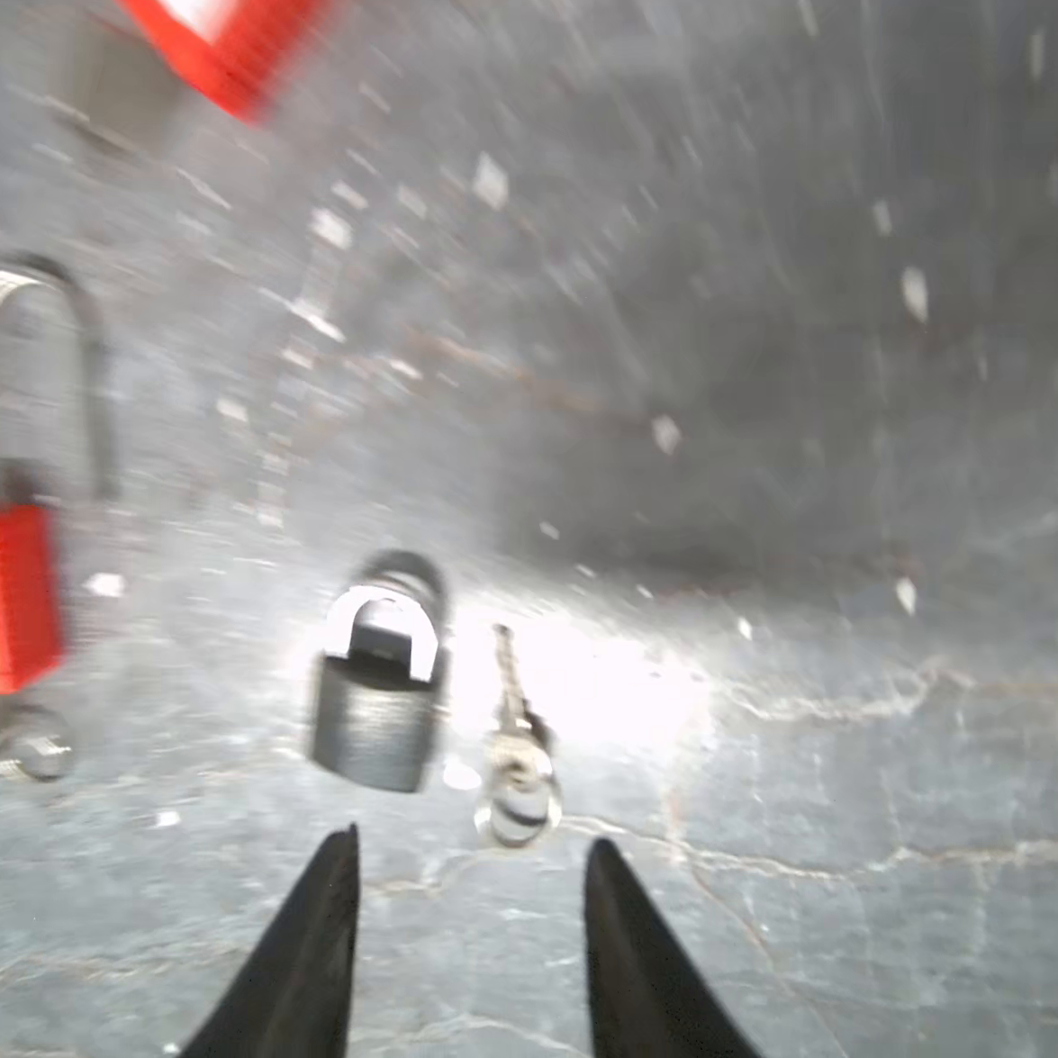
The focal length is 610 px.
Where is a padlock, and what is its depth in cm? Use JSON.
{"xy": [384, 662], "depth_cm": 15.4}
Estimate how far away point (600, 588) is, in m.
0.141
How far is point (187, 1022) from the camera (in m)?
0.208
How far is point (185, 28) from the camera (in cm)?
11.4
